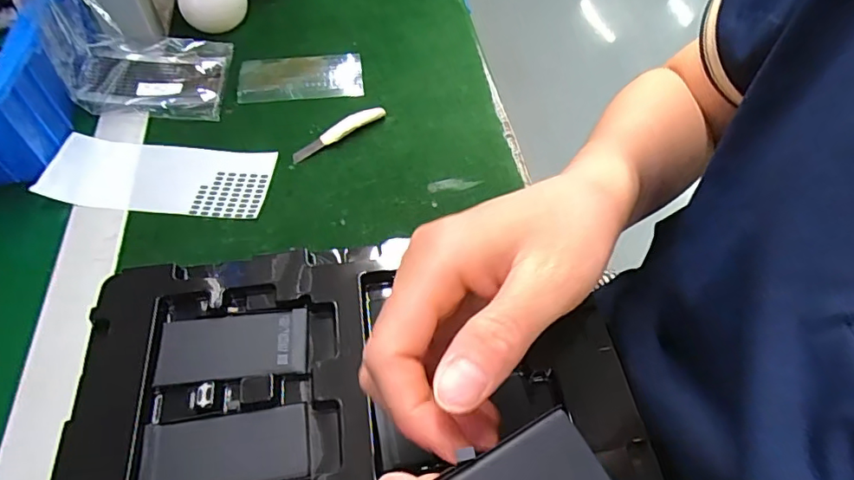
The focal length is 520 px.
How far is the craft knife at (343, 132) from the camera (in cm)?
43.0
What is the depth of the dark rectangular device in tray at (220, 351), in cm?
27.9
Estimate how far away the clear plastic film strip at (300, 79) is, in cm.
47.9
